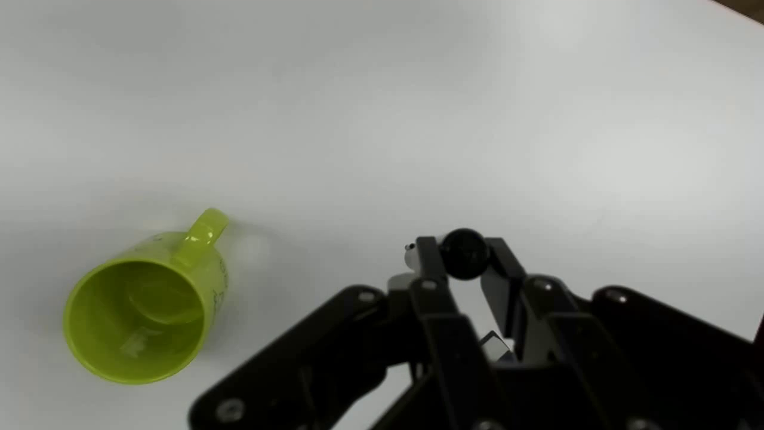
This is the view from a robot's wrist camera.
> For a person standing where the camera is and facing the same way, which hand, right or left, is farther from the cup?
right
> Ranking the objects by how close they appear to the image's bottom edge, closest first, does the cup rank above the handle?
yes
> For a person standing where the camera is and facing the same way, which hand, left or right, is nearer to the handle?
left
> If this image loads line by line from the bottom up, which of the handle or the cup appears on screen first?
the cup
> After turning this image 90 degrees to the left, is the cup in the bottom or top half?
bottom
